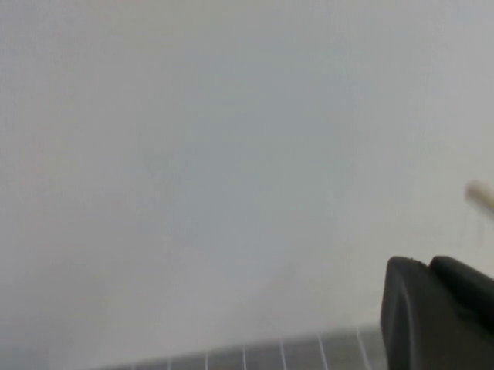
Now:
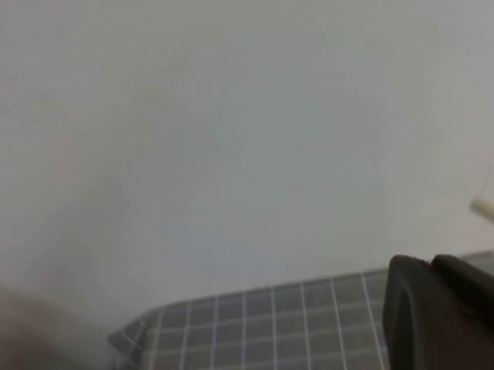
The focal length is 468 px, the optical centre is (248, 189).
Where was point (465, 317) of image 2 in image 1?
on the gripper
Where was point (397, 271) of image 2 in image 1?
on the gripper
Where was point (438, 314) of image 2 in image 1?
on the gripper
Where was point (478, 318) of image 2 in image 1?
on the gripper
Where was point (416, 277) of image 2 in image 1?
on the gripper
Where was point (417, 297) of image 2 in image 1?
on the gripper
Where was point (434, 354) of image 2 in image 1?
on the gripper
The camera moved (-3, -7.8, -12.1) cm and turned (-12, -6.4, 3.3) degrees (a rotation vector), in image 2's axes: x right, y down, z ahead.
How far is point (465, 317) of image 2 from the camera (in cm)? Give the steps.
Match in image 1: it moves with the camera, so can't triangulate
Estimated depth ≈ 8.6 cm
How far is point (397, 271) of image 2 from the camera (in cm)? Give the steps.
Match in image 1: it moves with the camera, so can't triangulate
Estimated depth ≈ 10.6 cm
